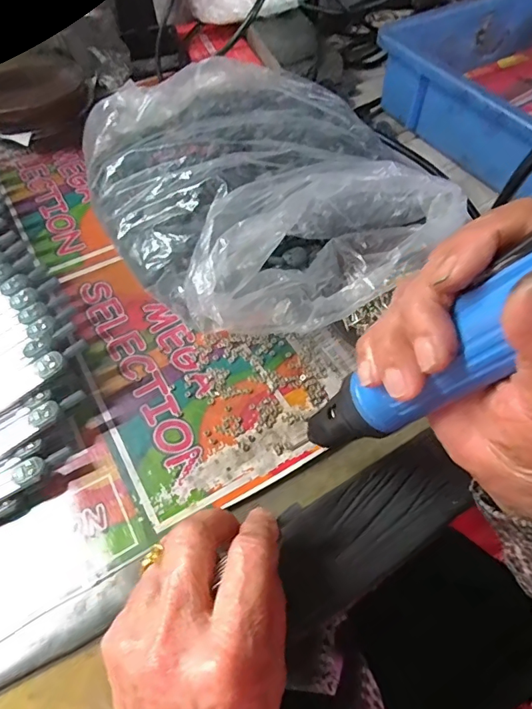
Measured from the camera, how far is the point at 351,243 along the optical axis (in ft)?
1.17

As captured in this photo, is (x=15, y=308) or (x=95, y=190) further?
(x=95, y=190)

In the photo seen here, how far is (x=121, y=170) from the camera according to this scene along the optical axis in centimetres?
37.5

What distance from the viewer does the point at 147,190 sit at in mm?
365

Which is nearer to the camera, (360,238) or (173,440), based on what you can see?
(173,440)

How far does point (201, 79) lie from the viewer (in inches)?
14.81

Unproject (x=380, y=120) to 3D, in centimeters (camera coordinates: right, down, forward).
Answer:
(12.0, -24.5, 48.9)

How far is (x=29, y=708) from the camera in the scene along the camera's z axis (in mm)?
222

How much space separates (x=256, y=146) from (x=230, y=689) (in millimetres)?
354

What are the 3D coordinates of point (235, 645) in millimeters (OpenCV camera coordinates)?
(-11, 102, 163)

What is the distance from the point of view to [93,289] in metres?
0.36

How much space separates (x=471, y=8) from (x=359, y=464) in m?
0.48

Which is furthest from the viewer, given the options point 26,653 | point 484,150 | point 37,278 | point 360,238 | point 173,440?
point 484,150

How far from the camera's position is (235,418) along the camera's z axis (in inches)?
11.97

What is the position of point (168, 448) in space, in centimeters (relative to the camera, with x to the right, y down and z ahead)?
(-6.1, 5.9, 29.2)

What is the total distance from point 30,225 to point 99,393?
185 millimetres

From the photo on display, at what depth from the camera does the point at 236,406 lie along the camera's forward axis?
1.013 ft

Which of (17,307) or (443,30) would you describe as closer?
(17,307)

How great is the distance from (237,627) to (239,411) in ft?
0.50

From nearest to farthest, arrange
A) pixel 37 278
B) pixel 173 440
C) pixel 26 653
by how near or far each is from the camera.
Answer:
1. pixel 26 653
2. pixel 173 440
3. pixel 37 278

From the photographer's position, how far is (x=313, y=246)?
38.0 centimetres

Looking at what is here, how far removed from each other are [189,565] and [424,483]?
5.85 inches

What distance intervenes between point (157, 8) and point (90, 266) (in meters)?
0.35
